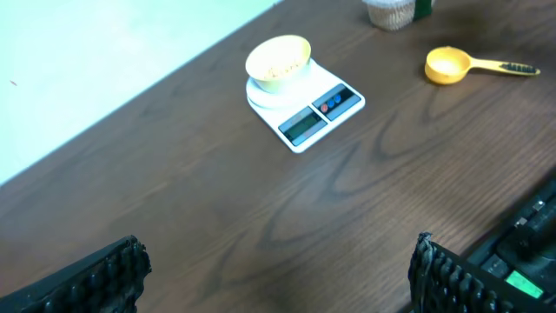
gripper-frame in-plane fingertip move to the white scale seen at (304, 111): 4.1 cm right, 7.3 cm down.
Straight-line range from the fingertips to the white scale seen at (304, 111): 41.1 cm.
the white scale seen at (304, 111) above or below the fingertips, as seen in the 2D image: Above.
